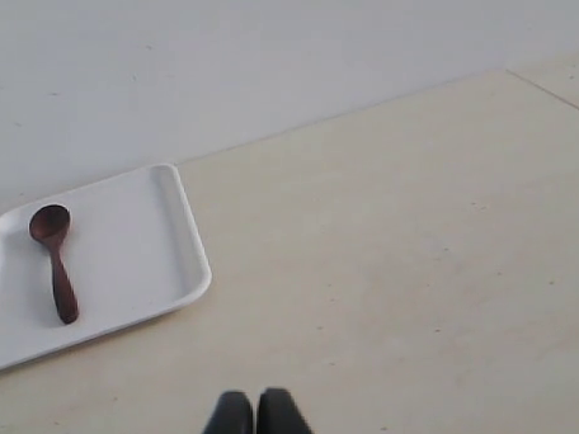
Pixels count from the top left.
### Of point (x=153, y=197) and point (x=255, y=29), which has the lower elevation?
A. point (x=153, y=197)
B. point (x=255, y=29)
A

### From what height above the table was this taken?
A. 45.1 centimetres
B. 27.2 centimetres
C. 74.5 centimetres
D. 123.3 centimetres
B

